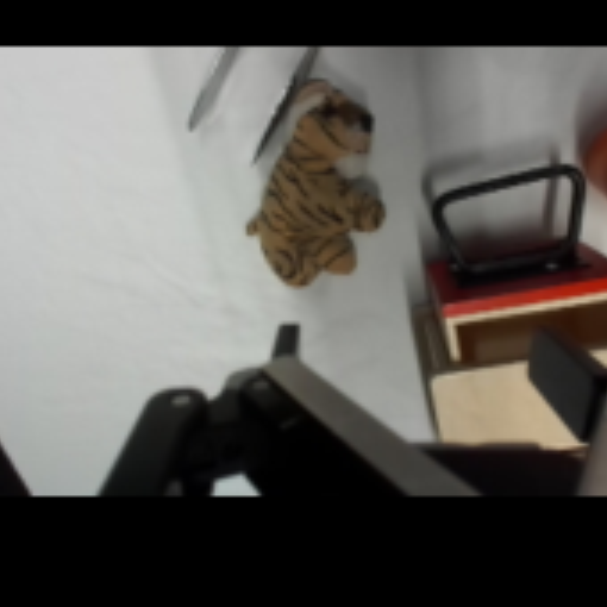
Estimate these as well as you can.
What depth would a depth sensor at the camera report for the striped tan tiger at 312,191?
=> Roughly 28.2 cm
What depth would a depth sensor at the camera report for pixel 458,298?
=> Roughly 28.3 cm
What depth would a depth sensor at the camera report for pixel 315,212?
=> Roughly 27.7 cm
What depth would a depth sensor at the camera report for pixel 548,362?
=> Roughly 13.3 cm
What depth would a depth sensor at the camera report for pixel 237,258?
=> Roughly 38.1 cm
What depth would a depth sensor at the camera report for pixel 283,73?
=> Roughly 31.0 cm
How far is the striped tan tiger at 312,191 to pixel 315,212?
=> Roughly 1.6 cm
Distance, pixel 548,362 to pixel 362,383?
=> Roughly 29.4 cm
